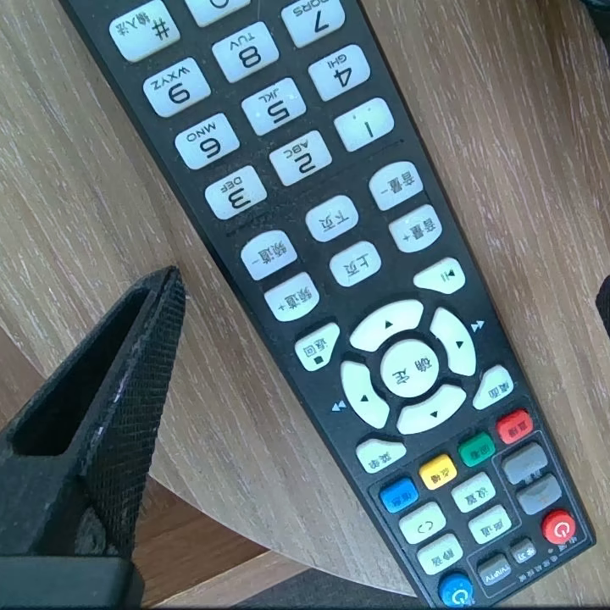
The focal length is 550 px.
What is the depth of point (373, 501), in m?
0.129
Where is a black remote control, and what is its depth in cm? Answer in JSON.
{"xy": [253, 83], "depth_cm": 10.2}
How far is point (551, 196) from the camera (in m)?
0.140
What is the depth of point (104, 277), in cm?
12.5
